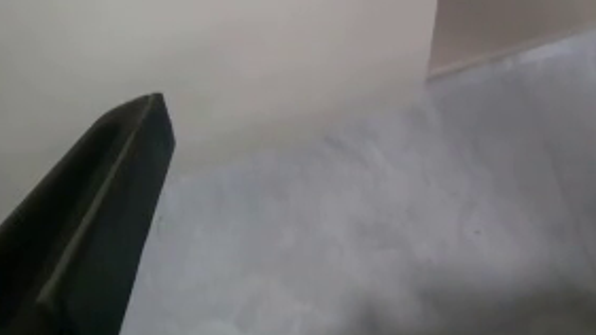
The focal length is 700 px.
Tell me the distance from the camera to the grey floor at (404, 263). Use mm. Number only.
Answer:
702
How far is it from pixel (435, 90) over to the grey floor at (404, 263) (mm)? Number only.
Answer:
188
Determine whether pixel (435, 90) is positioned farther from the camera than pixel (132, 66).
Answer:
yes
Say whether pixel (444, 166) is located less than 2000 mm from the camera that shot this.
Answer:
yes
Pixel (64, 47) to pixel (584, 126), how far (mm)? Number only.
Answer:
542
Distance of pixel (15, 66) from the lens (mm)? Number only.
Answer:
375
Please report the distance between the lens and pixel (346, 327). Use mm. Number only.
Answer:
698
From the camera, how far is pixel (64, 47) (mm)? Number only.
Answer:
369
